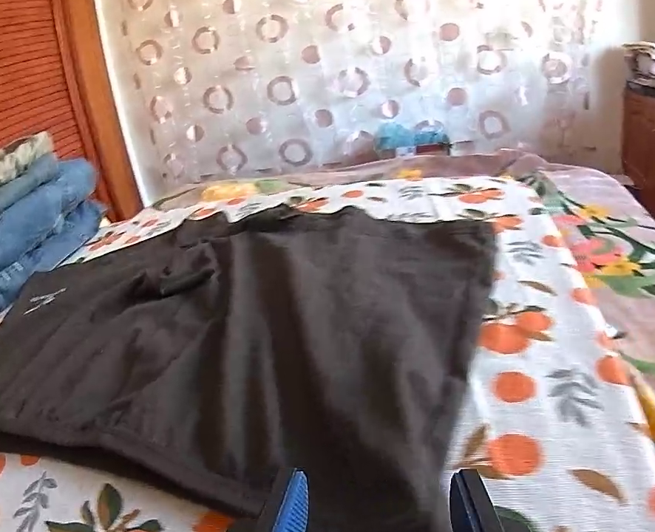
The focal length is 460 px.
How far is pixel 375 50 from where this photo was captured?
6.287ft

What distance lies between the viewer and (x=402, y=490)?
0.444ft

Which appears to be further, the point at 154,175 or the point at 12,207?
the point at 154,175

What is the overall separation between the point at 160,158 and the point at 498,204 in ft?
7.33

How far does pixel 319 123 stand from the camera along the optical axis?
2.11 m

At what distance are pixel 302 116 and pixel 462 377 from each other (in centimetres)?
207.1

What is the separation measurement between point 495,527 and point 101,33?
2.60 m

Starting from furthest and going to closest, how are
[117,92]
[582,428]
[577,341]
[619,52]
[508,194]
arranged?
[117,92] > [619,52] > [508,194] > [577,341] > [582,428]

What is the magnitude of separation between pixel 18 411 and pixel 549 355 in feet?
1.00

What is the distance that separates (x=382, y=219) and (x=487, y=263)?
124mm

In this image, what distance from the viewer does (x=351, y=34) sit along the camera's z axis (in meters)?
1.90

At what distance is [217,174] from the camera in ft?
7.51

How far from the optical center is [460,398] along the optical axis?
182 mm

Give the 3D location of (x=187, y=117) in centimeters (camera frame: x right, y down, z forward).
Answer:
(-71.0, -77.3, 217.2)

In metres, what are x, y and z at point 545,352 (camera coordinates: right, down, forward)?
(0.107, 0.039, 0.204)

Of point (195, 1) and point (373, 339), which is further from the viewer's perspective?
point (195, 1)

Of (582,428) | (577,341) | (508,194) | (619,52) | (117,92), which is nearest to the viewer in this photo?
(582,428)

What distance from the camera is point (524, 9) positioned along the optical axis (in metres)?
1.67

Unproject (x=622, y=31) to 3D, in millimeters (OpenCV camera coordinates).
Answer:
(1282, -1190, 1602)

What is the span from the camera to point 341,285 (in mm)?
272

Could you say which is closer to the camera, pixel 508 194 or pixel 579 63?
pixel 508 194

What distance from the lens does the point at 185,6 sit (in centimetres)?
189.9

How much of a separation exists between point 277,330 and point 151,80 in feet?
7.51
